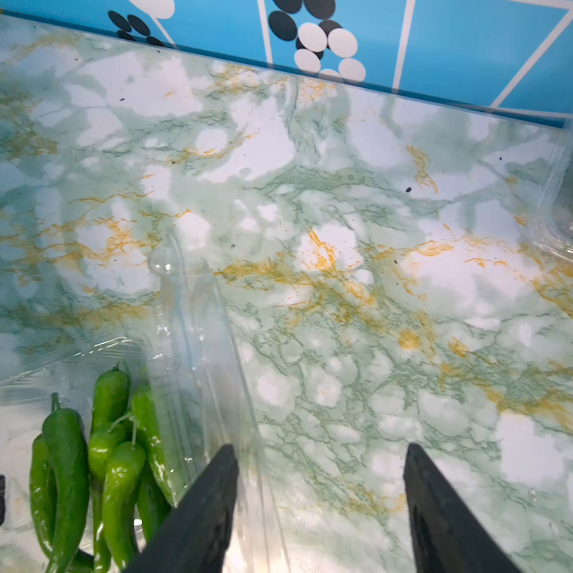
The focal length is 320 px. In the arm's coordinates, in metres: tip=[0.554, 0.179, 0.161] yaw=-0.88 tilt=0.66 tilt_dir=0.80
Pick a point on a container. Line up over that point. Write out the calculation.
Container: at (186, 353)
Where the gripper would land: (326, 396)
Error right in the image ≈ -0.108 m
Error up in the image ≈ 0.027 m
Image right, in the arm's axes = (cos(yaw), sin(yaw)) = (cos(-0.88), sin(-0.88)) = (0.637, -0.771)
Image up, in the arm's axes = (-sin(yaw), cos(yaw)) = (0.771, 0.637)
Move = error right × image right + error up × image up = -0.108 × (0.637, -0.771) + 0.027 × (0.771, 0.637) = (-0.048, 0.100) m
Goal = tip + move = (0.554, 0.179) + (-0.048, 0.100) = (0.506, 0.279) m
Distance to move = √((-0.048)² + 0.100²) = 0.111 m
Already lined up (within 0.02 m)? 0.111 ≥ 0.02, so no
